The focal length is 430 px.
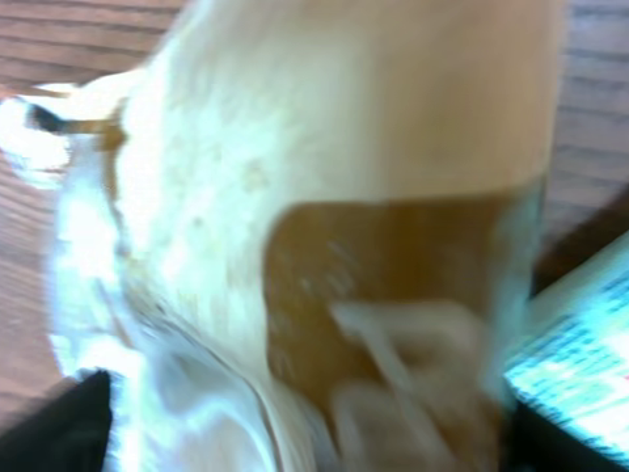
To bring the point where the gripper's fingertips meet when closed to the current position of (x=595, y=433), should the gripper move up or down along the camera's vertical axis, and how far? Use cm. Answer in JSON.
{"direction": "down", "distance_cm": 2.0}

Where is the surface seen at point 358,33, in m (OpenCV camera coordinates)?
(0.012, -0.056, 0.117)

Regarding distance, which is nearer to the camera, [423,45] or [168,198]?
[423,45]

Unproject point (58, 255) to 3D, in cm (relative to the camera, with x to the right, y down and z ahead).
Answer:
(-11.3, 0.8, 18.2)

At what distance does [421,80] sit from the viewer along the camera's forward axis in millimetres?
117

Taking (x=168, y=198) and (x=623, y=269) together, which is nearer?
(x=623, y=269)

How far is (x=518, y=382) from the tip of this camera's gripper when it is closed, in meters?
0.061

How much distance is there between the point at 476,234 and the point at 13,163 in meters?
0.179

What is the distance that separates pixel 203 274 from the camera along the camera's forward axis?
146 mm

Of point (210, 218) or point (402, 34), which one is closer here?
point (402, 34)

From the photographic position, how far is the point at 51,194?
17.0 centimetres

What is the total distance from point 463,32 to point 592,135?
0.144 feet

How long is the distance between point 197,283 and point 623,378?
126mm

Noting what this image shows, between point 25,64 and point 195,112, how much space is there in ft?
0.238

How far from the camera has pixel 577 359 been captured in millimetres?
109

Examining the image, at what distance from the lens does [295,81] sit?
0.411ft

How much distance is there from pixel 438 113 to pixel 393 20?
0.028m

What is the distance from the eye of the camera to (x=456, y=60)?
4.45 inches

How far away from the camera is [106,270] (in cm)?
16.2

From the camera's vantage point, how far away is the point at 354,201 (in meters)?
0.130

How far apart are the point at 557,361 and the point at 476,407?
0.039 metres

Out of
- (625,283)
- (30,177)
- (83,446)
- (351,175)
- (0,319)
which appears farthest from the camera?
(0,319)

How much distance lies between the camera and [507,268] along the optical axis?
131 mm

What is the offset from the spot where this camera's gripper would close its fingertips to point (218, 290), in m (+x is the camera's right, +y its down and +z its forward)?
(-0.030, -0.016, 0.050)

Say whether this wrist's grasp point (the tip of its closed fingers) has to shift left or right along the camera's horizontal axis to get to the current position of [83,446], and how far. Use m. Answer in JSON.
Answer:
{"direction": "left", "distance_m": 0.039}

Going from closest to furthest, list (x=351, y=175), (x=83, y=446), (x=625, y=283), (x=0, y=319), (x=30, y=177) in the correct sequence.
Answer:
1. (x=83, y=446)
2. (x=625, y=283)
3. (x=351, y=175)
4. (x=30, y=177)
5. (x=0, y=319)

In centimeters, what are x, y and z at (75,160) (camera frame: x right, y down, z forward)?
(-9.2, -2.9, 15.9)
